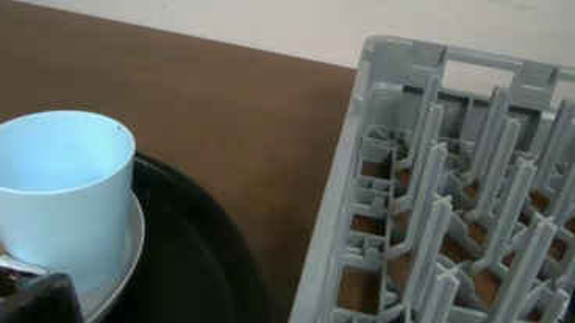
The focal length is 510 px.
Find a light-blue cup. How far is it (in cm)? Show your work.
Pixel: (52, 159)
Opposite edges: (41, 265), (56, 111)
Size in the image = √((56 − 41)² + (265 − 111)²) = 155 px
Real size ≈ 8.5 cm
Depth = focal length × real size / size in the image = 510 × 8.5 / 155 = 28.0 cm
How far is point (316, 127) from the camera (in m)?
0.50
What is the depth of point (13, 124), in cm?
27.4
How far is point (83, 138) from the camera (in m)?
0.29
